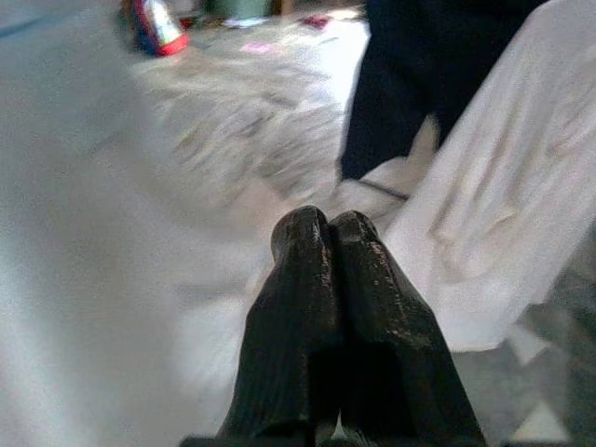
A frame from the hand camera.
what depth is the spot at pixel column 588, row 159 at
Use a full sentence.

Looking through the camera, the spot at pixel column 588, row 159 is about 56.2 cm away.

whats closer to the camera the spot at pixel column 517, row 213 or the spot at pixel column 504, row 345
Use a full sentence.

Looking at the spot at pixel column 517, row 213 and the spot at pixel column 504, row 345, the camera sits closer to the spot at pixel column 517, row 213.

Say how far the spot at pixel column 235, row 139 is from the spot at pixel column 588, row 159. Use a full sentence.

The real-world distance between the spot at pixel column 235, row 139 and the spot at pixel column 588, row 159 is approximately 102.5 cm.

